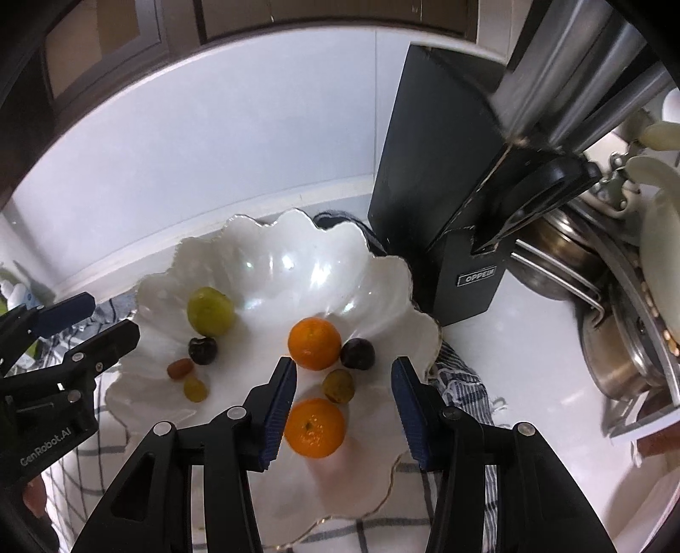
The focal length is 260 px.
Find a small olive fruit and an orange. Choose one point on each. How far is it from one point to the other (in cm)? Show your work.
Small olive fruit: pixel (338, 385), depth ≈ 19.4 cm
Orange: pixel (315, 343), depth ≈ 20.3 cm
Difference across the image ≈ 3.6 cm
Depth difference = 20.3 - 19.4 = 0.9 cm
Total distance = √(difference across the image² + depth difference²) = √(3.6² + 0.9²) = 3.7 cm
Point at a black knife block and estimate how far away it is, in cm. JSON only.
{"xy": [429, 204], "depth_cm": 16.0}
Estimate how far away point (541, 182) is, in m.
0.082
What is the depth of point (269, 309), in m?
0.259
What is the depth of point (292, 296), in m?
0.263
